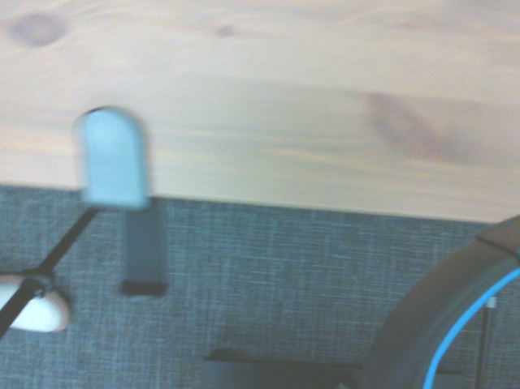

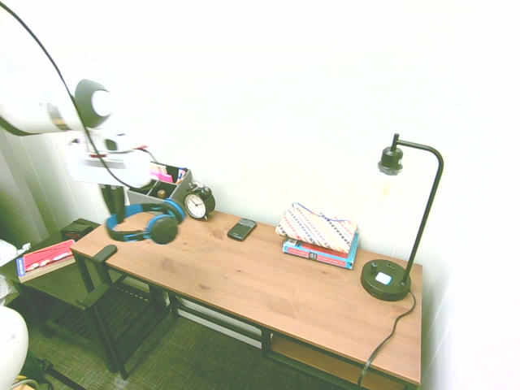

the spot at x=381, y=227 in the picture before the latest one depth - 1150 mm
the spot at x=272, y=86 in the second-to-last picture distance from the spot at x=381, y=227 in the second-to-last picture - 867 mm
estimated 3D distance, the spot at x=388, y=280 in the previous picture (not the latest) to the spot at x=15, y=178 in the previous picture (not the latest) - 978 mm
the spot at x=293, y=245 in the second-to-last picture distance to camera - 1141 mm
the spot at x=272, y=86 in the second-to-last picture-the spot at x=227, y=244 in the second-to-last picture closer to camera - the spot at x=272, y=86 in the second-to-last picture
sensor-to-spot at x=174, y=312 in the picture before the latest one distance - 1144 mm
